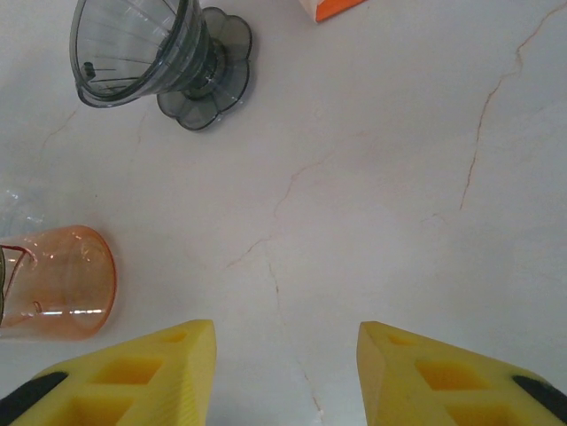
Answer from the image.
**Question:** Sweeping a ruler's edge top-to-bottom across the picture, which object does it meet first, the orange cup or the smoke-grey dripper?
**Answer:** the smoke-grey dripper

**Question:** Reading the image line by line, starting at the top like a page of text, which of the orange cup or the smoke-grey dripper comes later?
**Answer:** the orange cup

